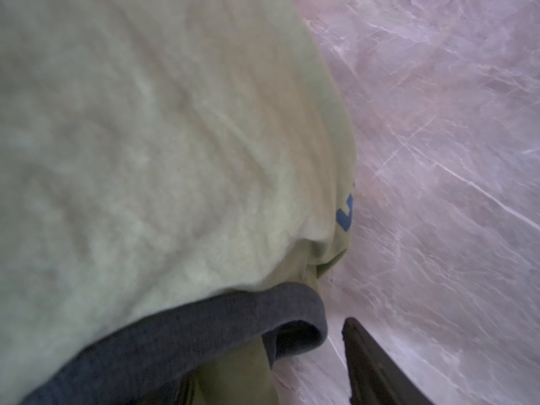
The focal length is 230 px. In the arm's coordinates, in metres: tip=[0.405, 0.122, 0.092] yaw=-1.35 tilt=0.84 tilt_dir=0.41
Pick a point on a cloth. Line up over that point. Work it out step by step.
Cloth: at (137, 363)
Going straight down, the gripper lands at: (286, 312)
Error right in the image ≈ -0.023 m
Error up in the image ≈ -0.001 m
Image right, in the arm's axes = (cos(yaw), sin(yaw)) = (cos(-1.35), sin(-1.35)) = (0.219, -0.976)
Image up, in the arm's axes = (-sin(yaw), cos(yaw)) = (0.976, 0.219)
Move = error right × image right + error up × image up = -0.023 × (0.219, -0.976) + (-0.001) × (0.976, 0.219) = (-0.006, 0.022) m
Target = tip + move = (0.405, 0.122) + (-0.006, 0.022) = (0.399, 0.144) m
Distance to move = √((-0.006)² + 0.022²) = 0.023 m
Lined up before moving (within 0.02 m)? 0.023 ≥ 0.02, so no
